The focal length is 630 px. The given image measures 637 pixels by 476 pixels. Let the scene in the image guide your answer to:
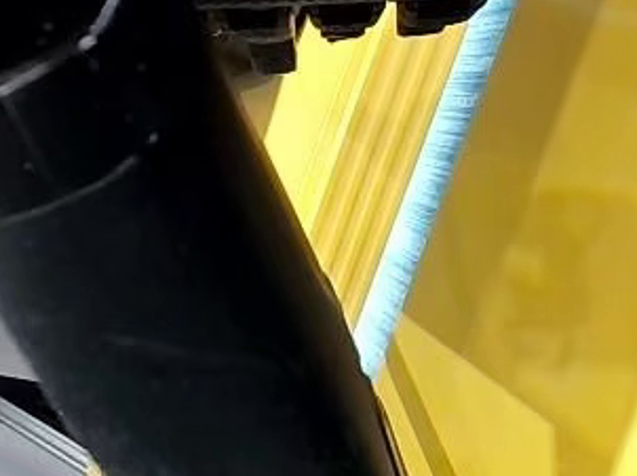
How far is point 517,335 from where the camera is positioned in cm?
69.3

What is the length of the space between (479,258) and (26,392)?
561mm

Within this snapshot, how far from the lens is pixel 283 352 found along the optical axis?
63mm

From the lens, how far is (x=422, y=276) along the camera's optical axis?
0.85 metres

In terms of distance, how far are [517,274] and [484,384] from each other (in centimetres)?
12.3

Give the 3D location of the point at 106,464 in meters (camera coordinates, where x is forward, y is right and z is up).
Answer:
(0.065, -0.021, -0.023)

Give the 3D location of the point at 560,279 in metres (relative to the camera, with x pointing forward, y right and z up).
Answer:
(0.659, 0.236, -0.039)

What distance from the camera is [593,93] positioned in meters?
0.67

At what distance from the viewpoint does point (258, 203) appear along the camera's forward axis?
0.06m

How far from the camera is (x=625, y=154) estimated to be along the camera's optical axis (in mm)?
625

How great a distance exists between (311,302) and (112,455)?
2.5cm

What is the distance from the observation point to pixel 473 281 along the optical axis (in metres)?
0.77

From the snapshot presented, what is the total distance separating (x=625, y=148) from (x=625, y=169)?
2.1 centimetres

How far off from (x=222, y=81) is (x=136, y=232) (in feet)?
0.05

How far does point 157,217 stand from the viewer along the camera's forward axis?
2.14 inches

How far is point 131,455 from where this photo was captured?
6.3 cm

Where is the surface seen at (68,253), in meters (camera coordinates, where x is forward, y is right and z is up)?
(0.054, -0.022, -0.001)
